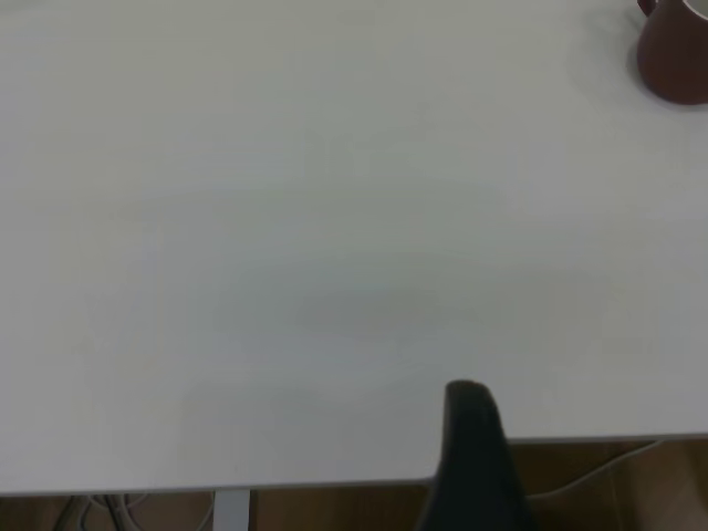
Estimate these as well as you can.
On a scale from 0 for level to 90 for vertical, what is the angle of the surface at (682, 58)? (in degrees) 88°
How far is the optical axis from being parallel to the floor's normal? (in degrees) 24°
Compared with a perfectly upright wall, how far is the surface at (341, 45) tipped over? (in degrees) 90°
